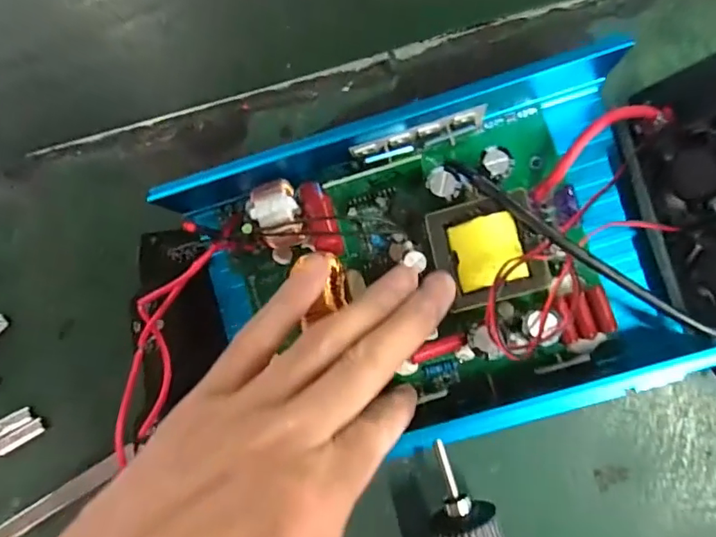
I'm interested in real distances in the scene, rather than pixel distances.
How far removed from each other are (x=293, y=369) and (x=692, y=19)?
258 mm

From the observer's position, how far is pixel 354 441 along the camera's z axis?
17.6 cm

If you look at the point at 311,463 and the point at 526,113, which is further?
the point at 526,113

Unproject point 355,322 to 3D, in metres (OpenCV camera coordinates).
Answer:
(-0.001, 0.020, 0.192)

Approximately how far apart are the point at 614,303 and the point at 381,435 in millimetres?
132

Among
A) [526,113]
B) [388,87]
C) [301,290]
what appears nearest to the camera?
[301,290]

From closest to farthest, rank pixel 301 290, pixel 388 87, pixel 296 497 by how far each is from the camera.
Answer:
pixel 296 497 → pixel 301 290 → pixel 388 87

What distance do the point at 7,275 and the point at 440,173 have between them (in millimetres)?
252

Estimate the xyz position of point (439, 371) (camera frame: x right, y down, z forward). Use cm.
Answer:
(3.9, 4.9, 23.7)

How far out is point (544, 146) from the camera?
239 mm

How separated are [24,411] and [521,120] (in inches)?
12.04

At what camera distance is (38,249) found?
29.3 cm

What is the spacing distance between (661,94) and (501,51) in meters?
0.080

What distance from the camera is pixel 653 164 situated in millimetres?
222

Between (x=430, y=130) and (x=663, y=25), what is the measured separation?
0.445 feet

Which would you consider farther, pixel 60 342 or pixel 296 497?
pixel 60 342

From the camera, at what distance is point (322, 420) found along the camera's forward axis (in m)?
0.167

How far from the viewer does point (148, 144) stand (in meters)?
0.286

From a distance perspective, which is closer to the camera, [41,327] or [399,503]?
[399,503]

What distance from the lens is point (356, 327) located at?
190 mm

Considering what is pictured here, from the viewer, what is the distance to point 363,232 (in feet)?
0.820

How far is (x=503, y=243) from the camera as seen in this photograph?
0.209 m

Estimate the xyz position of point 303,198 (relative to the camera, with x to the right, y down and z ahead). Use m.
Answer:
(-0.025, -0.032, 0.234)
